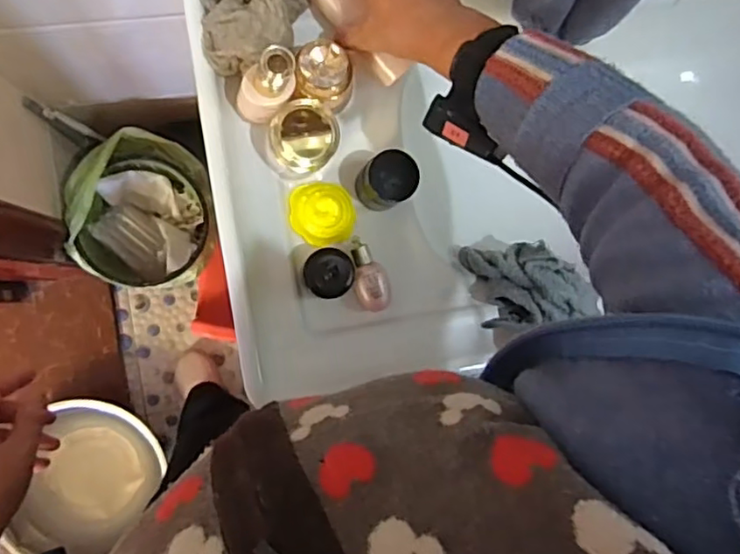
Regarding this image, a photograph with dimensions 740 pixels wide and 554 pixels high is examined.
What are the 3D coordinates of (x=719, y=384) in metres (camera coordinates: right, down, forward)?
(0.110, 0.034, 0.196)

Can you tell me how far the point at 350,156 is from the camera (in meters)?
0.614

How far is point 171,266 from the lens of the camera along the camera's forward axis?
3.459ft

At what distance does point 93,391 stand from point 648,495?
1.269 m

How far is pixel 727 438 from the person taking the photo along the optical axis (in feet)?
0.604

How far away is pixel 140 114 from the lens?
44.35 inches

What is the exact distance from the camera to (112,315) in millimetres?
1283

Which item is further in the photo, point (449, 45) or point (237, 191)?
point (237, 191)

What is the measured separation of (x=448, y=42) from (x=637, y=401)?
335mm

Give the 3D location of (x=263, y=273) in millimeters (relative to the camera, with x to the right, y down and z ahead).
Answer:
(-99, -4, 575)

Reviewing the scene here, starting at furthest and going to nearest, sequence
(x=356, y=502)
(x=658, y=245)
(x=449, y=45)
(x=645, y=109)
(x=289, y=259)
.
(x=289, y=259) > (x=449, y=45) > (x=645, y=109) > (x=658, y=245) > (x=356, y=502)

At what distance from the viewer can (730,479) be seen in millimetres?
177

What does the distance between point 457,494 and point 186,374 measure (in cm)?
113.9

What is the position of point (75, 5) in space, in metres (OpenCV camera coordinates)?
(-0.334, -0.309, 0.704)

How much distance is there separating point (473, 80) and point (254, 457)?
30.6cm

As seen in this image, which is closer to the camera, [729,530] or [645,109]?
[729,530]

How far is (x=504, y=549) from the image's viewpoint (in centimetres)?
19.9

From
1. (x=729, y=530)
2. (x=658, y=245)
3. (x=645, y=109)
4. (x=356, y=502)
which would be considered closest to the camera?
(x=729, y=530)

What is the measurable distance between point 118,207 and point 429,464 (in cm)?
99.3

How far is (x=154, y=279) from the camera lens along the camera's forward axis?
107.8 centimetres

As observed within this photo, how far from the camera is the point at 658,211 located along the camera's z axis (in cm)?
31.6

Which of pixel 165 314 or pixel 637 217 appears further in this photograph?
pixel 165 314

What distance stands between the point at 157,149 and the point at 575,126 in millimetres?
864
